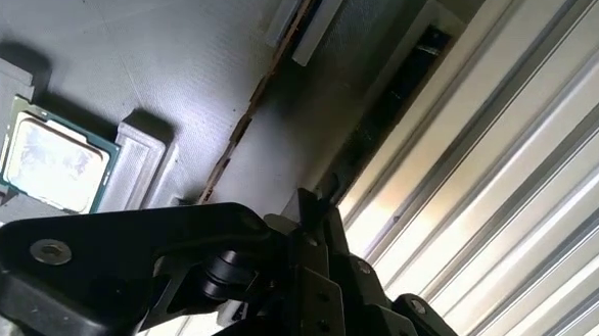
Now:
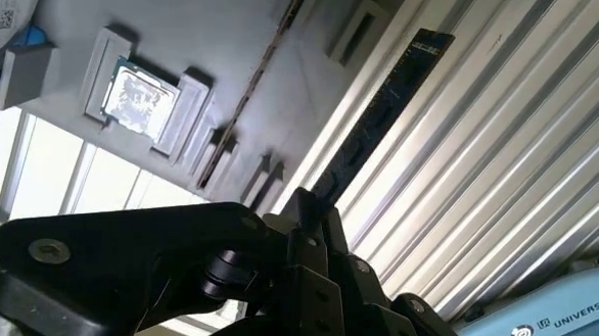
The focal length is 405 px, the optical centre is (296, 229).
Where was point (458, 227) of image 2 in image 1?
[528, 320]
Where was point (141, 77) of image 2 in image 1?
[55, 128]
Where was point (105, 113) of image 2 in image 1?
[5, 182]
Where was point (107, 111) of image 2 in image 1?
[7, 179]
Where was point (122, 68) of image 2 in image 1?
[21, 115]
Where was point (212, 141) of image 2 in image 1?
hidden
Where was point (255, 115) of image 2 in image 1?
[241, 182]
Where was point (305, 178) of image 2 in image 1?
hidden
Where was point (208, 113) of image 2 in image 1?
[168, 177]
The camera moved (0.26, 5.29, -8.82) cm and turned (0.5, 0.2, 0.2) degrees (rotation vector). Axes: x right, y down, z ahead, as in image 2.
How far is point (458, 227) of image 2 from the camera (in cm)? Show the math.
Same point in image 1: (528, 320)
Lens distortion: small
With the camera's turn undone = (528, 320) rotated by (-0.5, -0.2, -0.2) degrees = (527, 323)
Parallax in y = 323 - 227 = 96 px
Pixels from centre = 323 - 229 = 94 px
Depth = (focal length * move down - pixels from centre * move ahead) / parallax = (405 * 5.29 - 94 * (-8.82)) / 96 = (2142.45 - (-829.08)) / 96 = 2971.53 / 96 = 31.0 cm
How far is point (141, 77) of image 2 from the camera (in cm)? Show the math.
Same point in image 1: (55, 128)
Lens distortion: small
With the camera's turn undone = (55, 128) rotated by (-0.5, -0.2, -0.2) degrees = (53, 132)
Parallax in x = 53 - 141 = -88 px
Pixels from centre = 53 - 296 = -243 px
Depth = (focal length * move right - pixels from centre * move ahead) / parallax = (405 * 0.26 - (-243) * (-8.82)) / (-88) = (105.3 - 2143.26) / (-88) = -2037.96 / (-88) = 23.2 cm
